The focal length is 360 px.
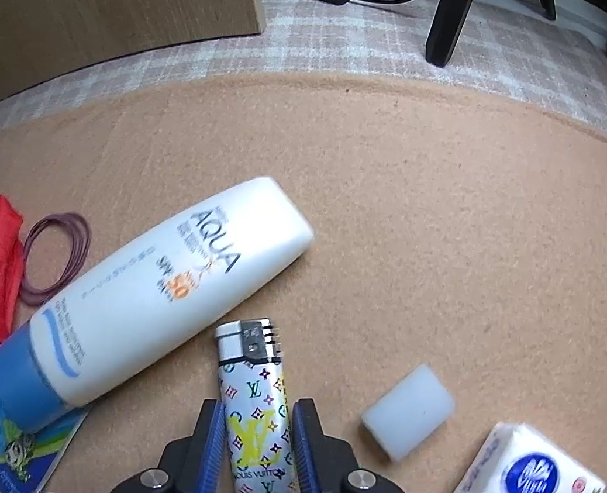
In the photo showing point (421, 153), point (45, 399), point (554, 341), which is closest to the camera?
point (45, 399)

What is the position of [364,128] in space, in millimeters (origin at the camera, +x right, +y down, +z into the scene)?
(31, -59, 170)

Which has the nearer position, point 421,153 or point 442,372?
point 442,372

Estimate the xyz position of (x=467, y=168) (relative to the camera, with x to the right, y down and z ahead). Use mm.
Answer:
(78, -40, 157)

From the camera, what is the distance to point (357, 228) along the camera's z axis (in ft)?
0.486

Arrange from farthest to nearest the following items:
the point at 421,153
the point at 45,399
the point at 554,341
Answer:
the point at 421,153 → the point at 554,341 → the point at 45,399

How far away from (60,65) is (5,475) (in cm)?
30.7

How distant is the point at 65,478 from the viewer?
11.2cm

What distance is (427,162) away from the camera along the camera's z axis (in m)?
0.159

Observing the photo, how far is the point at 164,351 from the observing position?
119mm

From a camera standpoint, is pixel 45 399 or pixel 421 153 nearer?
pixel 45 399

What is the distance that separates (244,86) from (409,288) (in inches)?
5.51

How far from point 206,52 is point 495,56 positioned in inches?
7.57

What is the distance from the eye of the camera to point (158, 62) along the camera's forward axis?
0.716 ft

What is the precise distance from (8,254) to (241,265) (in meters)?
0.127

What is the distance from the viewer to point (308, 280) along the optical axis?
0.462 ft

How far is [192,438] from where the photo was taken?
0.290ft

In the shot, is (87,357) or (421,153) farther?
(421,153)

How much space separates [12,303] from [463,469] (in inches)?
8.64

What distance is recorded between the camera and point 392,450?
0.344 feet

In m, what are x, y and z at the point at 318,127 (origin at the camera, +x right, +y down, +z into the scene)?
(0.008, -0.059, 0.172)

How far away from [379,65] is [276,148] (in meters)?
0.088

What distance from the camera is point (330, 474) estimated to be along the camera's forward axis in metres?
0.075
